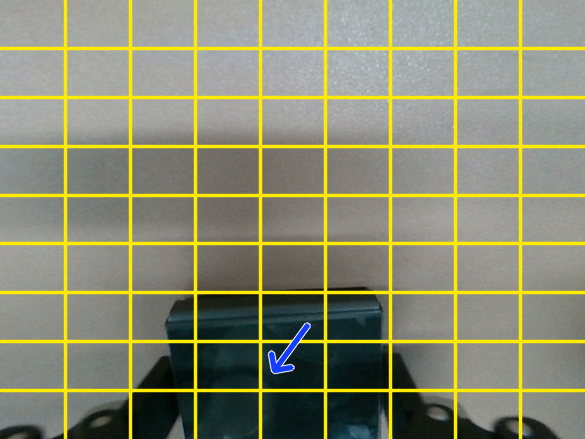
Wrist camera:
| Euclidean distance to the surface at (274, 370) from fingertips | 0.038 m |
